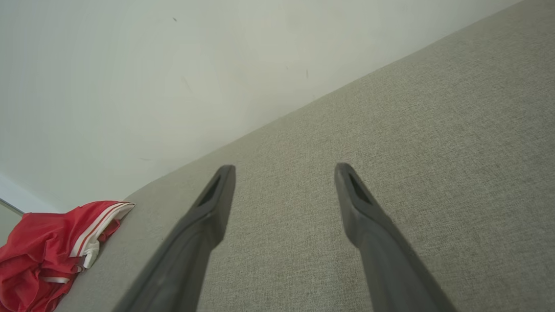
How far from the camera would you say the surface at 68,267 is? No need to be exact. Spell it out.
Forty-one centimetres.
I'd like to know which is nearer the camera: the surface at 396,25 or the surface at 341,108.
The surface at 341,108.
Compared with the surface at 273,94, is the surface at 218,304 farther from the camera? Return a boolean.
False
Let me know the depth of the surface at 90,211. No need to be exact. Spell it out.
Forty-eight centimetres.
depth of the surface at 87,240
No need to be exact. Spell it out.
Forty-four centimetres.
